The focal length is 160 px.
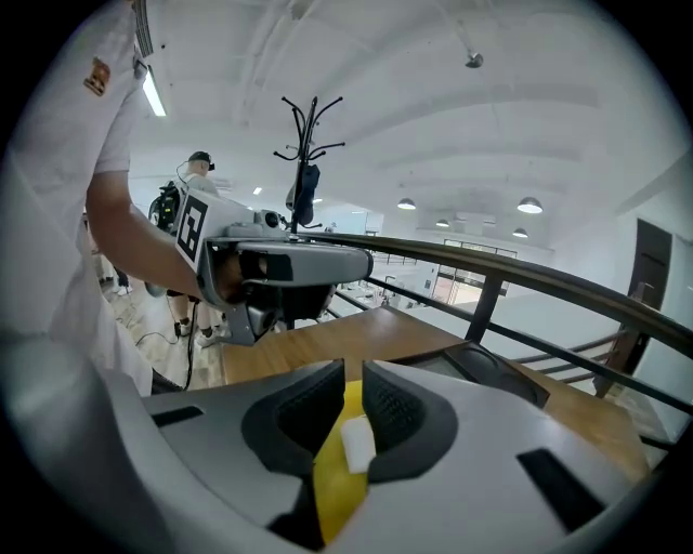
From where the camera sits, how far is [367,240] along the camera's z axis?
0.88 m

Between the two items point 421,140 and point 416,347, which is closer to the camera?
point 416,347

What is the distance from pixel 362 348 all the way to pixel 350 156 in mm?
6308

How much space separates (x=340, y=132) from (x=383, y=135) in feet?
4.06

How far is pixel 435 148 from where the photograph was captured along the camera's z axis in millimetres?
3535

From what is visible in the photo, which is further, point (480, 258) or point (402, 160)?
point (402, 160)

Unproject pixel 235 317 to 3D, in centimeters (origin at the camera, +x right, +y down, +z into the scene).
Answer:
(-9.9, 3.2, 12.5)

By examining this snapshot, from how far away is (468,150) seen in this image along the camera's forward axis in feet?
10.22

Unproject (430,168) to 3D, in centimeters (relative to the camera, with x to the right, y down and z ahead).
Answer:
(270.9, -372.5, 446.2)

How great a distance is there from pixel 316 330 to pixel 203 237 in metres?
0.40

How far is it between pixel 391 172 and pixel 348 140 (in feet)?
6.85

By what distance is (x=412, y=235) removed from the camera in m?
7.50

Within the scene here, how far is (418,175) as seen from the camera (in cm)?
509.5

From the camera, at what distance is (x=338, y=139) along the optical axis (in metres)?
4.04

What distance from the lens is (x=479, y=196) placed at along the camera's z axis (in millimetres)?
4816

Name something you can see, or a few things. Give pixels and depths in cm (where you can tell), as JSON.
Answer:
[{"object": "yellow box", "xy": [339, 482]}, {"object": "black railing", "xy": [519, 275]}, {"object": "coat rack", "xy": [305, 161], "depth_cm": 81.8}]

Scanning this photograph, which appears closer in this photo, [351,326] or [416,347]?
[416,347]

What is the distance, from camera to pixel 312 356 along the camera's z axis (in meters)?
0.36
